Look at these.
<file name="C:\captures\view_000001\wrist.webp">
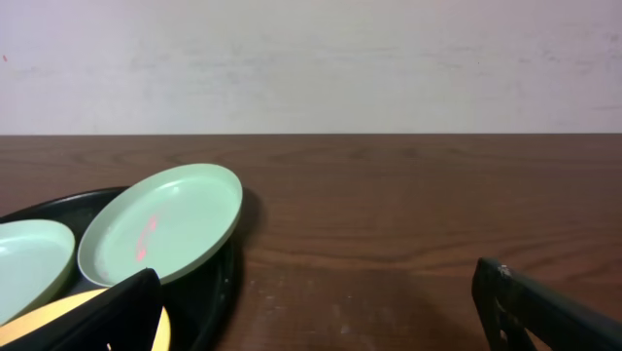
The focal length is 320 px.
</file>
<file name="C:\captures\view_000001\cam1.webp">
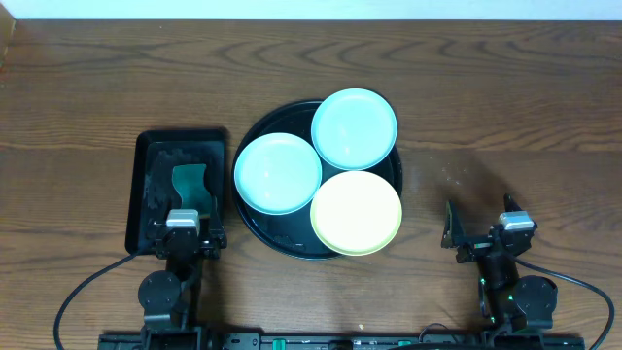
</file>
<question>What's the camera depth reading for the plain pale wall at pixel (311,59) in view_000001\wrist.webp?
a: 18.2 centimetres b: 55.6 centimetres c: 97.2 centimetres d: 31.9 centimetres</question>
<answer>b</answer>
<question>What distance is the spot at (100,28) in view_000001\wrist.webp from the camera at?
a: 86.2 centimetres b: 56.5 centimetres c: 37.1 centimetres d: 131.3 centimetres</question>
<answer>b</answer>
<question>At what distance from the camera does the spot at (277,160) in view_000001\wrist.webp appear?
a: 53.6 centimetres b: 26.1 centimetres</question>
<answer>a</answer>
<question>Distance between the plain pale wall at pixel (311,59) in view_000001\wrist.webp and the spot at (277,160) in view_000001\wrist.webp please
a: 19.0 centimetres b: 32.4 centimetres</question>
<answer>a</answer>
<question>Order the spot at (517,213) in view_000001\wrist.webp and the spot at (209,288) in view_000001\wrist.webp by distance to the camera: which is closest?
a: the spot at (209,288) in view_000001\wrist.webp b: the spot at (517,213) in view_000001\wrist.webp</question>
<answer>a</answer>
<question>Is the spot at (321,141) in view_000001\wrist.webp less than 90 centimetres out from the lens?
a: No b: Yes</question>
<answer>b</answer>
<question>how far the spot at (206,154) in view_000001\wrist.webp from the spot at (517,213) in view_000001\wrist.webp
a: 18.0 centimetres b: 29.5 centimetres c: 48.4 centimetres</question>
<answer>c</answer>
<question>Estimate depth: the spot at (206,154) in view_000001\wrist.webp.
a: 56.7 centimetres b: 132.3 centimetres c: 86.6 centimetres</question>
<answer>a</answer>
